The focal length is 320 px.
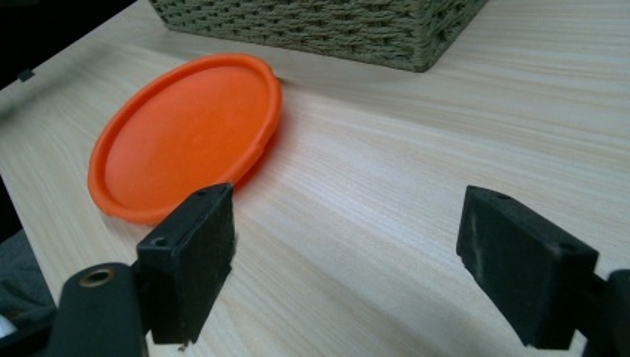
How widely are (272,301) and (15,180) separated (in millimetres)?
309

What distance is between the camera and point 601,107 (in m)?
0.156

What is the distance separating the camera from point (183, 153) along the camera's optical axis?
23.4 centimetres

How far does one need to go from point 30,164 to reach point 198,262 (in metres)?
0.352

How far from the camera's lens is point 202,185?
0.206 metres

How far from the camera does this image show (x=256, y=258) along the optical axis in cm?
16.5

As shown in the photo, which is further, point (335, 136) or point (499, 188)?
point (335, 136)

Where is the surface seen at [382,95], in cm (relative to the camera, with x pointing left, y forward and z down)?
(-4.4, 21.1, -5.4)

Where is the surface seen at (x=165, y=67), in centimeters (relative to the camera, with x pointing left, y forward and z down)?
(16.5, 35.6, -12.3)

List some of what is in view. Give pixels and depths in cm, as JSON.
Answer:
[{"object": "basket", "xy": [320, 24], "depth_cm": 24.1}, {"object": "plate", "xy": [184, 137], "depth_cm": 24.5}]

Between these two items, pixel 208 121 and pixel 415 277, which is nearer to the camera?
pixel 415 277

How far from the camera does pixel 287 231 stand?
169 mm

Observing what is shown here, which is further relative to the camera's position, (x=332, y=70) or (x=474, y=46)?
(x=332, y=70)

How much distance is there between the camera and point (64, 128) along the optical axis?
0.342 metres

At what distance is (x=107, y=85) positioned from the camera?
1.244 feet

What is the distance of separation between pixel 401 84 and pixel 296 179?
9.5 cm

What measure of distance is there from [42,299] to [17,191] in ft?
0.359

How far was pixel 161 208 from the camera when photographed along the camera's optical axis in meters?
0.185
